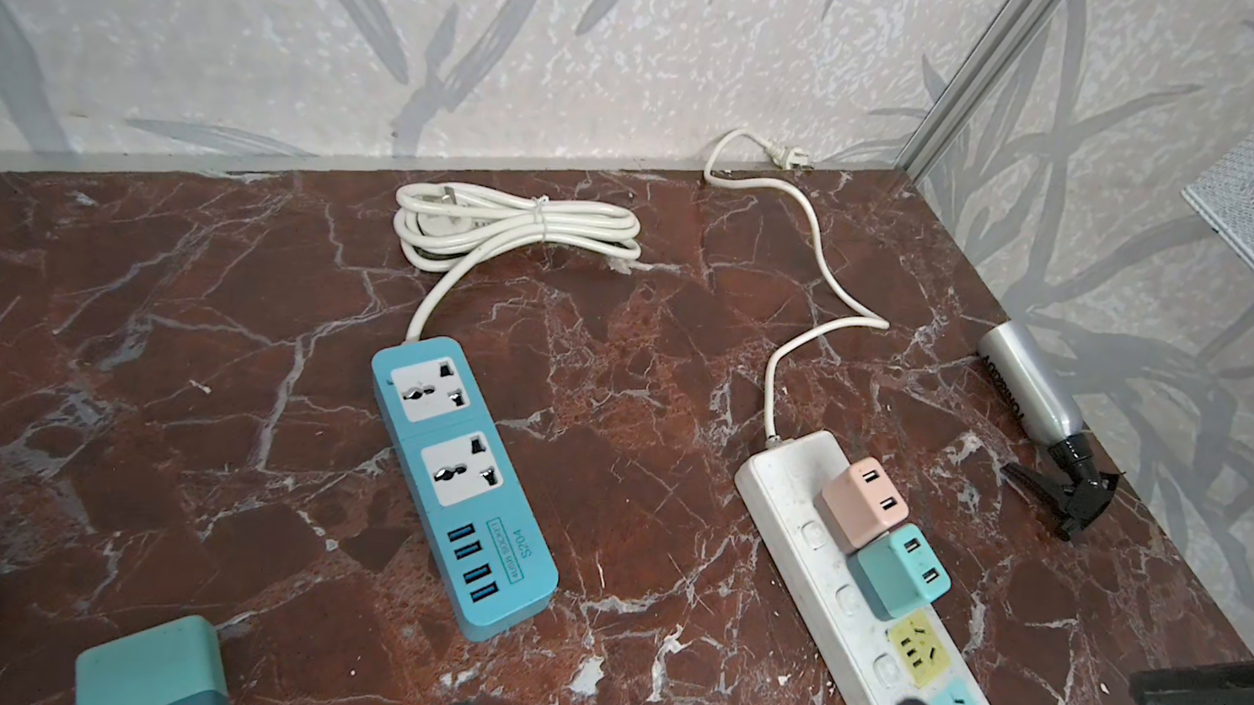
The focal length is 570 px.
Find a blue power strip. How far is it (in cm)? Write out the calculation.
Pixel: (481, 526)
Edges: (414, 344), (517, 622)
Size in pixels = sqrt((517 - 414)**2 + (622 - 344)**2) = 296 px
Actual size ~ 16.1 cm
Distance from the camera = focal length * actual size / size in pixels = 570 * 16.1 / 296 = 31.0 cm
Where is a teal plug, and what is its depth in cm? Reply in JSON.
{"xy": [149, 680], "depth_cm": 22.6}
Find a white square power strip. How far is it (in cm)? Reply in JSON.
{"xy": [897, 659], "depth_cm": 34.4}
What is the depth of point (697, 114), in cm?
56.1
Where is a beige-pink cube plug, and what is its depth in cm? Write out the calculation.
Pixel: (863, 502)
Edges: (829, 523), (891, 484)
Size in pixels = sqrt((891 - 829)**2 + (523 - 484)**2) = 73 px
Actual size ~ 4.5 cm
Distance from the camera = focal length * actual size / size in pixels = 570 * 4.5 / 73 = 35.1 cm
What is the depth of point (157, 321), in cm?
31.9
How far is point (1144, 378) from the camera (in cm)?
59.1
